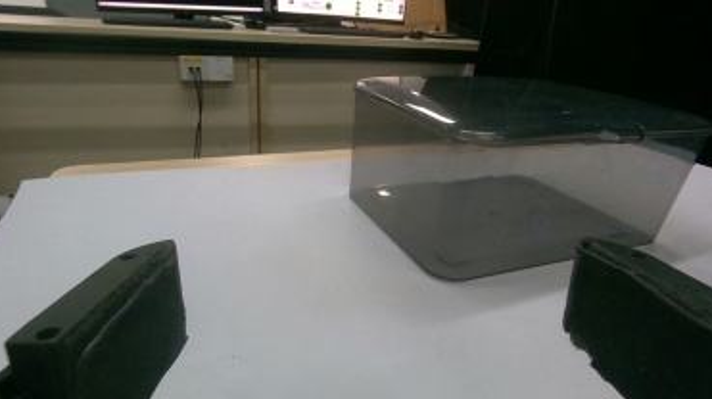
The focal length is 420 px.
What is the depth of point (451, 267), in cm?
26.7
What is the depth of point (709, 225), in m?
0.383
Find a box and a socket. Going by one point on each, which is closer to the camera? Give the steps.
Box: at (519, 173), depth ≈ 24.1 cm
Socket: at (202, 66), depth ≈ 133.2 cm
Depths: 24.1 < 133.2
Answer: box
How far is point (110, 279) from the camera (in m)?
0.074
